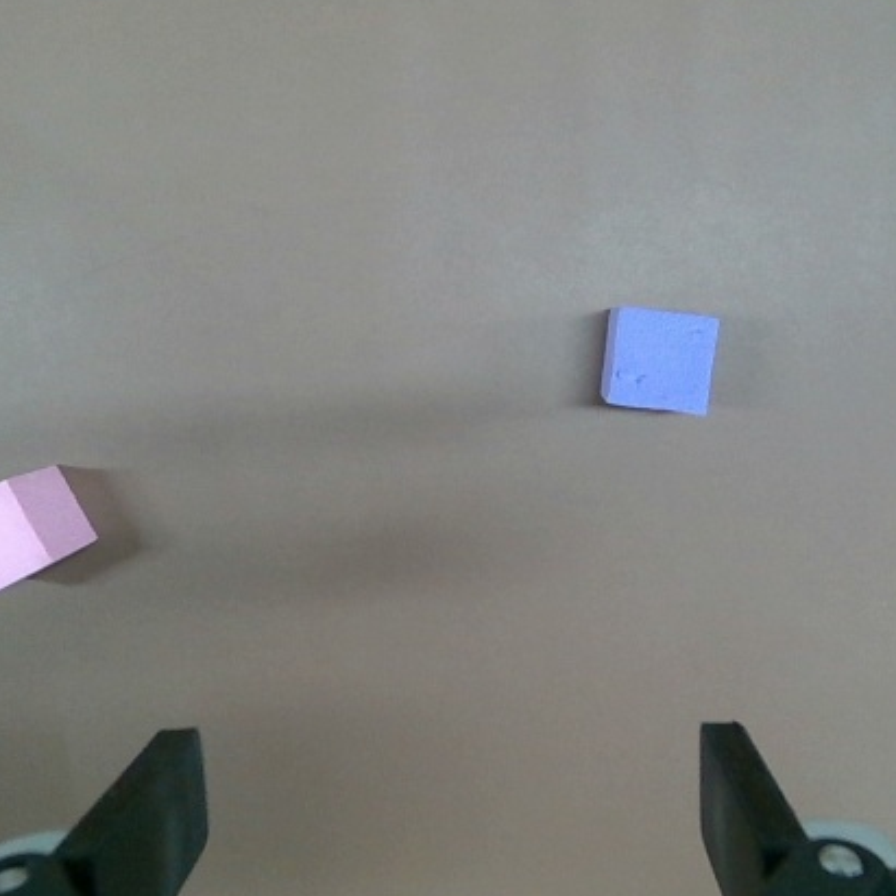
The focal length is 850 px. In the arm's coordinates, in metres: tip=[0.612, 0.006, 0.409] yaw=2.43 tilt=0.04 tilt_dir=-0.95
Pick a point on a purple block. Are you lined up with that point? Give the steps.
Purple block: at (659, 365)
Spot straight below the gripper: (513, 452)
Error right in the picture ~ 0.090 m
Error up in the picture ~ 0.060 m
Picture right, in the arm's axes = (cos(yaw), sin(yaw)) = (cos(2.43), sin(2.43)) = (-0.757, 0.653)
Picture up, in the arm's axes = (-sin(yaw), cos(yaw)) = (-0.653, -0.757)
Move = error right * picture right + error up * picture up = 0.090 * (-0.757, 0.653) + 0.060 * (-0.653, -0.757) = (-0.107, 0.013) m
New position = tip + move = (0.612, 0.006) + (-0.107, 0.013) = (0.505, 0.019) m
Distance to move = sqrt((-0.107)**2 + 0.013**2) = 0.108 m
Lined up (within 0.02 m)? 0.108 >= 0.02, so no
